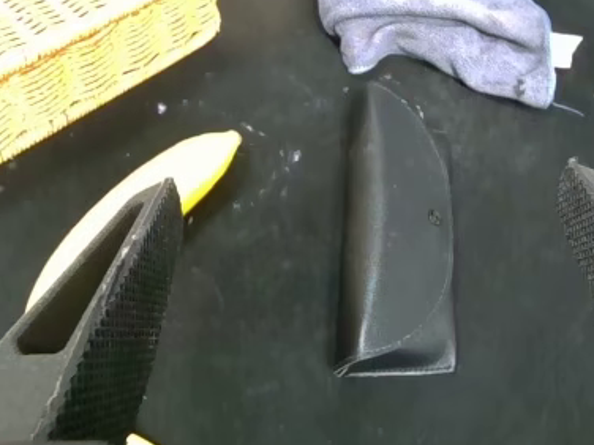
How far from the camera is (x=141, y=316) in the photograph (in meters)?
0.098

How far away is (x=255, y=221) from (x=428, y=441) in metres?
0.156

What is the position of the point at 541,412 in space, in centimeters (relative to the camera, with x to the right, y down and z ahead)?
(14.1, 11.0, 28.9)

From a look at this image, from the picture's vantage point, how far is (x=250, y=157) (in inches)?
12.77

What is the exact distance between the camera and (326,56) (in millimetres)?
366

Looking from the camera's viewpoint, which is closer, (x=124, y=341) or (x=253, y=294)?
(x=124, y=341)

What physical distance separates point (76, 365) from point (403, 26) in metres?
0.338

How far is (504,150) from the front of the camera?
0.359m

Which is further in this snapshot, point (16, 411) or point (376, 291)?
point (376, 291)

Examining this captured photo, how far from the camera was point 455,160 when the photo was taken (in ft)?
1.145

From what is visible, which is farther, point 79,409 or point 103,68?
point 103,68

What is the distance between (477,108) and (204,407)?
0.276 m

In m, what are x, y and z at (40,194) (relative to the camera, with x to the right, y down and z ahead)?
(-0.144, -0.016, 0.295)

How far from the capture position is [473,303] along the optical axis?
30.9cm

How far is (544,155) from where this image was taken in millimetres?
363

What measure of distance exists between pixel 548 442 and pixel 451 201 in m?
0.154

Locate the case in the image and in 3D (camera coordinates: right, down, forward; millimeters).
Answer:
[395,264], at (54, 22, 273)

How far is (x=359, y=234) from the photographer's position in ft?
0.933

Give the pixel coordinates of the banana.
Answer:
[166,169]
